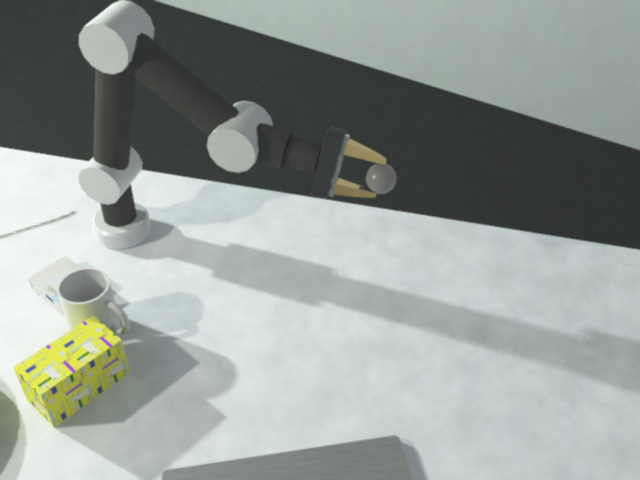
Who's closer to the camera, the surface at [503, 255] or the mug at pixel [87, 290]?
The mug at pixel [87, 290].
nearer the camera? the ball at pixel [381, 178] or the surface at [615, 48]
The ball at pixel [381, 178].
Estimate how far the ball at pixel [381, 178] lies from the mug at pixel [87, 290] in the physical scene. Use millimetres.
467mm.
What is the distance between the camera and the box at pixel [72, 370]? Use millimetres.
895mm.
Could you estimate how far the surface at [83, 293] is from the camera? Use millimetres.
1035mm.
distance the surface at [615, 48] and the box at pixel [72, 370]
Use millimetres.
2478mm.
Which is the closer of the two, the surface at [492, 357] or the surface at [149, 181]?
The surface at [492, 357].
What depth would a depth sensor at the camera report for the surface at [24, 331]? Use millimetres.
1035mm.
